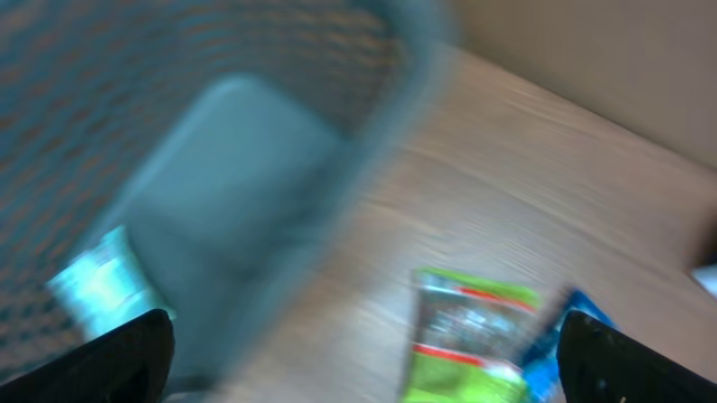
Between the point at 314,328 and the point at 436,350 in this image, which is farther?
the point at 314,328

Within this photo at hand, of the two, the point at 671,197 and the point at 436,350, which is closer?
the point at 436,350

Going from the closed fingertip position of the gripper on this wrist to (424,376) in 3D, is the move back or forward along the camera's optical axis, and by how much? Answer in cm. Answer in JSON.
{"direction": "forward", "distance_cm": 31.9}

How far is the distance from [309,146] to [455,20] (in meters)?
0.280

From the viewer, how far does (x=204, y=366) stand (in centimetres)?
41.2

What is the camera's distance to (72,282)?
0.413 meters

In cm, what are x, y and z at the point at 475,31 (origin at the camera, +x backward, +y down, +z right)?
(-51.6, -24.4, 16.5)

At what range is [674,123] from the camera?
475 millimetres

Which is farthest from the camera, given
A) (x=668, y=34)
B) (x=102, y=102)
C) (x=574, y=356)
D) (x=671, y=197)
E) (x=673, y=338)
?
(x=671, y=197)

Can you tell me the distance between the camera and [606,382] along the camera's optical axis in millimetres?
71

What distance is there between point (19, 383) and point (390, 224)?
430mm

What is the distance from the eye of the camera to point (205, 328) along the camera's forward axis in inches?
16.55

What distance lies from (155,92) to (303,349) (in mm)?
338

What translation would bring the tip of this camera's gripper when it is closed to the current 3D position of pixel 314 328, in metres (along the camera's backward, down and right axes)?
(-0.355, 0.122, -0.055)

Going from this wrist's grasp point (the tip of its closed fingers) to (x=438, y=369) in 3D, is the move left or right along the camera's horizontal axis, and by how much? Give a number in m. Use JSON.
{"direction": "right", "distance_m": 0.090}

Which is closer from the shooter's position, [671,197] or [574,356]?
[574,356]

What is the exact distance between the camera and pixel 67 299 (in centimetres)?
40.6

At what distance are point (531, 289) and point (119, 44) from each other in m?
0.522

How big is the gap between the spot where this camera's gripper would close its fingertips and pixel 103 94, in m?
0.360

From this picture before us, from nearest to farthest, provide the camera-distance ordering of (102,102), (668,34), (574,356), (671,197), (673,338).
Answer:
(574,356) < (102,102) < (668,34) < (673,338) < (671,197)

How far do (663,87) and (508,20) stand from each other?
205mm

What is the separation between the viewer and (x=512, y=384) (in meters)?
0.391

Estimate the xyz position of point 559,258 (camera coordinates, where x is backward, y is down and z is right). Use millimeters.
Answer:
(-475, 73, 263)

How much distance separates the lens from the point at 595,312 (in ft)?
1.451

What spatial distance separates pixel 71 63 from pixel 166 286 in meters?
0.251

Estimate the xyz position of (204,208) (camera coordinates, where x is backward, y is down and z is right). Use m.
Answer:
(-0.446, 0.008, -0.191)

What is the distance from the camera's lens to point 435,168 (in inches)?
19.53
